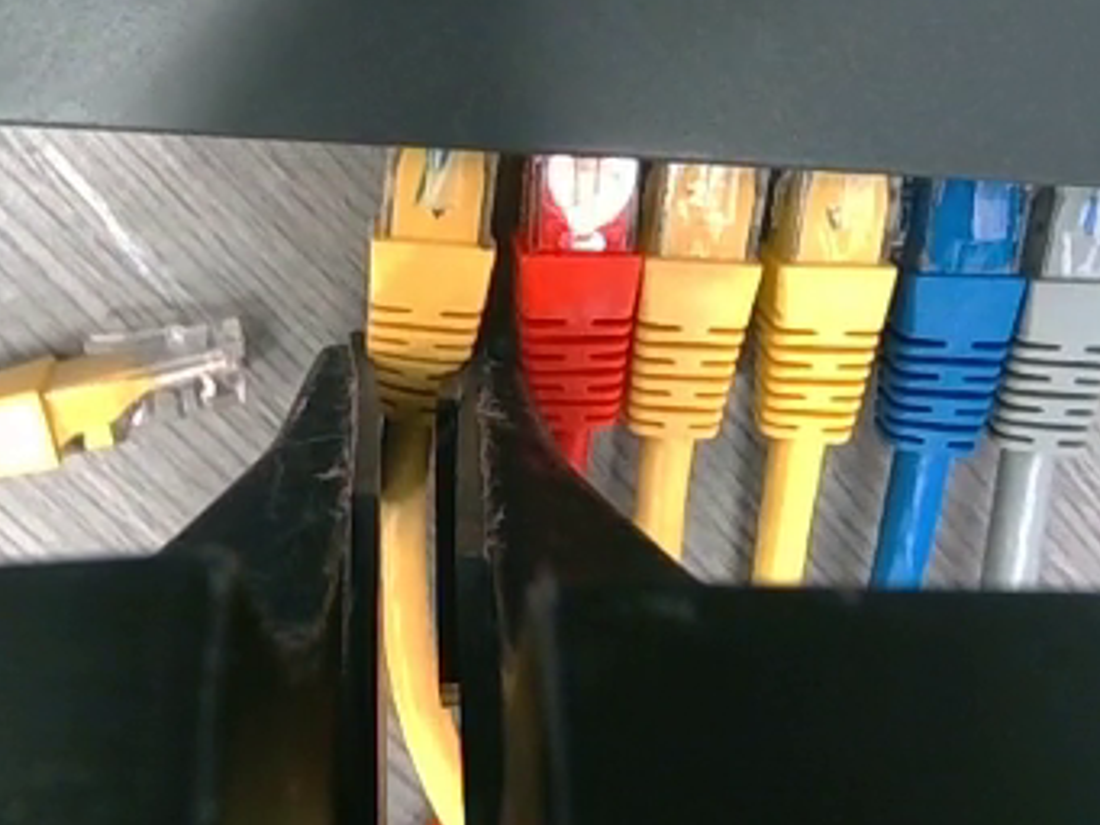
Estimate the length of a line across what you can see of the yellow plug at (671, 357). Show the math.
Physical span ≈ 1.2 cm
Endpoints: (634, 354), (737, 364)
Apparent span = √((737 − 634)² + (364 − 354)²) = 103 px
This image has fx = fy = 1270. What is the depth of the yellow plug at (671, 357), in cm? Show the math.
Depth = focal length × physical span / apparent span = 1270 × 1.2 / 103 = 14.8 cm
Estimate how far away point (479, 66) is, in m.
0.12
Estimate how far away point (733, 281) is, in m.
0.14
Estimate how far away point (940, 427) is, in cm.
14.5
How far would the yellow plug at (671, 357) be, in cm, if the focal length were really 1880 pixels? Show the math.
Depth = focal length × physical span / apparent span = 1880 × 1.2 / 103 = 21.9 cm
